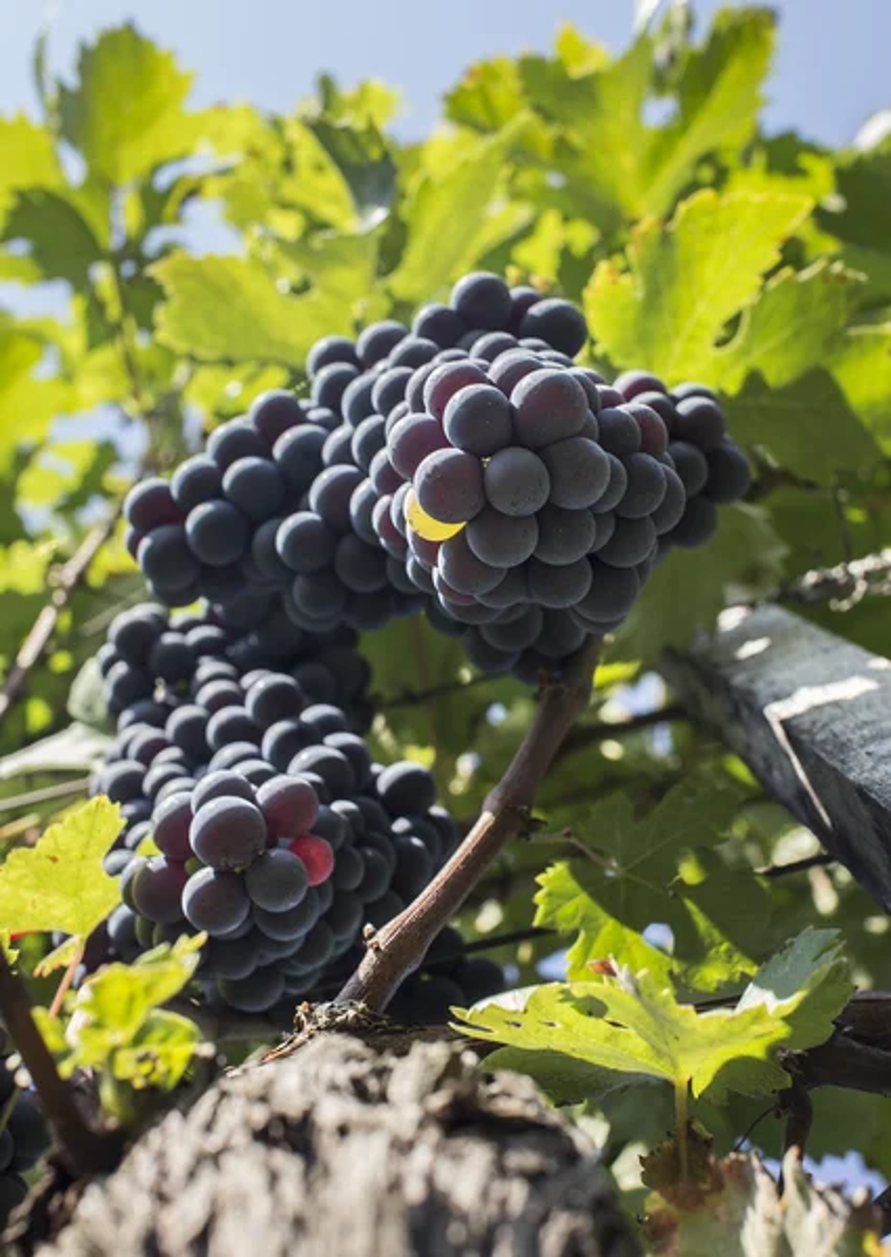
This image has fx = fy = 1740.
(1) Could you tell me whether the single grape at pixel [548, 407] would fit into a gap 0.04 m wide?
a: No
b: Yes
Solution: b
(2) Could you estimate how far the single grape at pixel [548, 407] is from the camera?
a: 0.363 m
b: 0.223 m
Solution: a
